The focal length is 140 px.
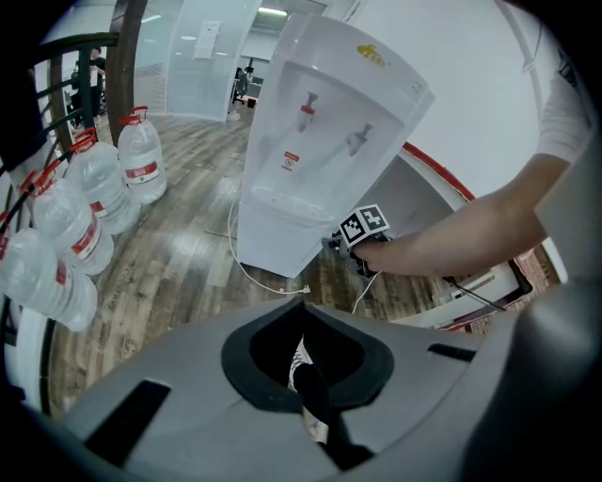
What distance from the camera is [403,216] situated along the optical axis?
0.962 meters

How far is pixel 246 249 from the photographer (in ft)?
1.822

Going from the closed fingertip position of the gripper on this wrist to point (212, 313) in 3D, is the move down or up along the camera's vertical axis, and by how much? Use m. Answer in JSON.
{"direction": "down", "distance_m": 0.260}

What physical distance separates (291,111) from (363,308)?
96.2 centimetres

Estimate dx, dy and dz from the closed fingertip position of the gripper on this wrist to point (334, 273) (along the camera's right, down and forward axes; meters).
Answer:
(0.193, 0.165, 0.749)

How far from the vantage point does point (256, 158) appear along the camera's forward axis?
0.285m

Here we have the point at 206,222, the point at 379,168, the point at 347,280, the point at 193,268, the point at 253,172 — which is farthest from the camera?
the point at 347,280

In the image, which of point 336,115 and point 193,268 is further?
point 193,268

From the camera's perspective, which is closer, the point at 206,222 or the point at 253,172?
the point at 253,172

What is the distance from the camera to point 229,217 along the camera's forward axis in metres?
0.803

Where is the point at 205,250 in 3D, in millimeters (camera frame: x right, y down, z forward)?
(-487, 62, 633)

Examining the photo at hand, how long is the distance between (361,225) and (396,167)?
0.645m

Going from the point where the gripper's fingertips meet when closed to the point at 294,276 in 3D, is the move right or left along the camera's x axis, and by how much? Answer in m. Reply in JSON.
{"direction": "left", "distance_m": 0.046}

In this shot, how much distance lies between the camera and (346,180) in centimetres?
32.6

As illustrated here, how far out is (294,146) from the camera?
0.914 feet

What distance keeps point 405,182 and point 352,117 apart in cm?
74.8

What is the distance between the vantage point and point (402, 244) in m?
0.245

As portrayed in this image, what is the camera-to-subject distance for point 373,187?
76.9 centimetres

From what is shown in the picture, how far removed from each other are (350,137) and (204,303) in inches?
29.33

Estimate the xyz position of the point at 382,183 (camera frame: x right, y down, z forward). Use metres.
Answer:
(0.470, -0.326, 0.736)

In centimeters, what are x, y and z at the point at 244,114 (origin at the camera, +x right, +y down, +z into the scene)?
(-136.1, -291.6, 255.0)

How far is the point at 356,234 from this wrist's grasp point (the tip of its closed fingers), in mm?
223

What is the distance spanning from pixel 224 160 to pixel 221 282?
3.797 feet

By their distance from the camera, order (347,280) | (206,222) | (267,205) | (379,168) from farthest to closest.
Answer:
(347,280) > (206,222) > (267,205) > (379,168)

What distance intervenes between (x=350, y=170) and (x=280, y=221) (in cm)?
23.6

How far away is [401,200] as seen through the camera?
0.839 meters

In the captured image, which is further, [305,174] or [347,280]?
[347,280]
